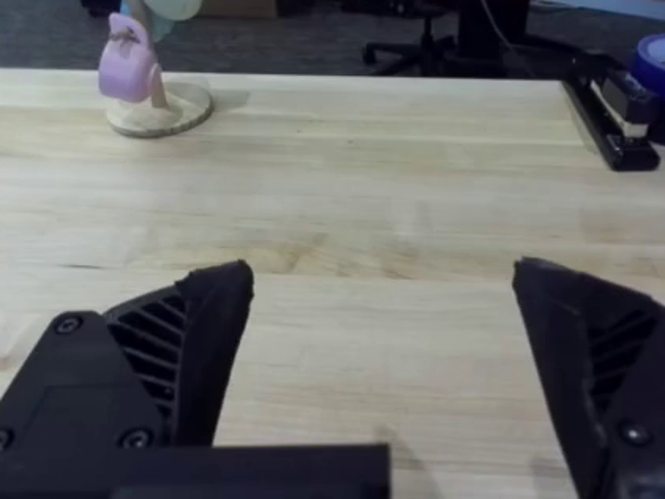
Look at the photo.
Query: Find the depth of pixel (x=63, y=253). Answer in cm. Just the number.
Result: 44.4
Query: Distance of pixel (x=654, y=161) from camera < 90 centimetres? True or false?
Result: true
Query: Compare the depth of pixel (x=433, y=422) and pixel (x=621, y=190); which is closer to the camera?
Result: pixel (x=433, y=422)
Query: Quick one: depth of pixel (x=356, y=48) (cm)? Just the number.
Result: 284.6
